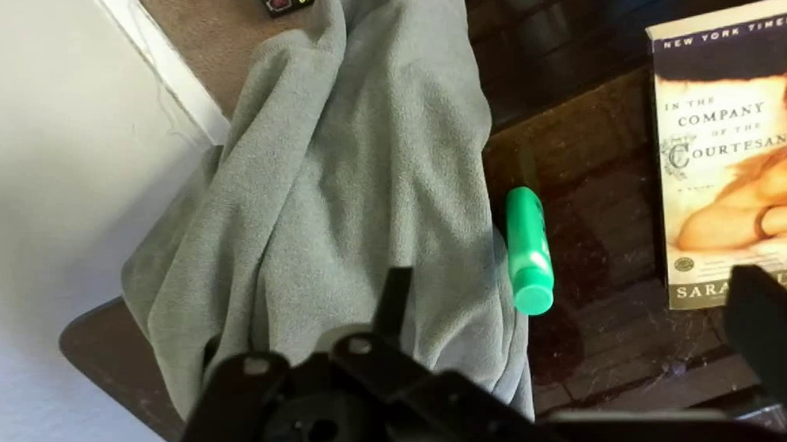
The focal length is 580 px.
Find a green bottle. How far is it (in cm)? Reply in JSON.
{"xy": [528, 242], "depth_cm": 34.2}
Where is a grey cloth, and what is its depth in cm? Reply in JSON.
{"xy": [382, 164], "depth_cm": 37.7}
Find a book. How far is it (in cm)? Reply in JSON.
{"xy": [769, 155], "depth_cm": 34.9}
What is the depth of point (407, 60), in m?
0.390
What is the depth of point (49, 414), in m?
0.702
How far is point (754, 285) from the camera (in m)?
0.145
